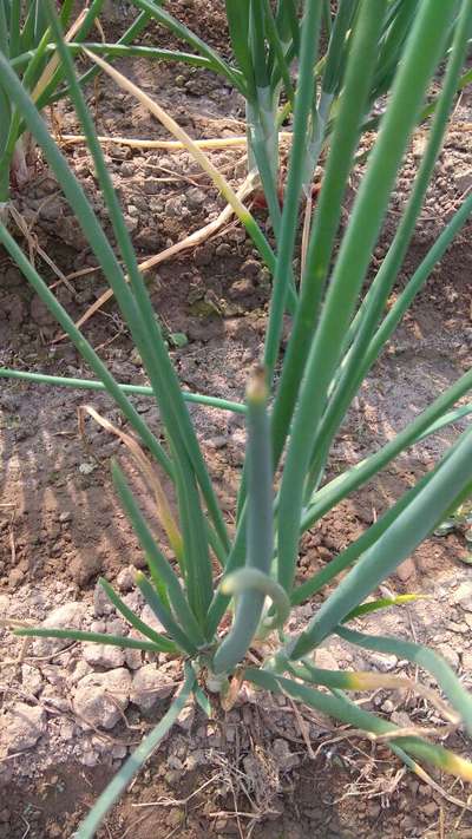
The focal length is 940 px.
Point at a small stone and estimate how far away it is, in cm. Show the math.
Pixel: (100, 699)
Opposite edges: (83, 721), (126, 670)
Size in the image = √((126 - 83)² + (721 - 670)²) = 67 px
True size ≈ 3.9 cm
Depth = focal length × true size / size in the image = 940 × 3.9 / 67 = 54.7 cm
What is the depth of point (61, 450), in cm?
67.9
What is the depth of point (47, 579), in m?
0.614
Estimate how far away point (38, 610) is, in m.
0.595
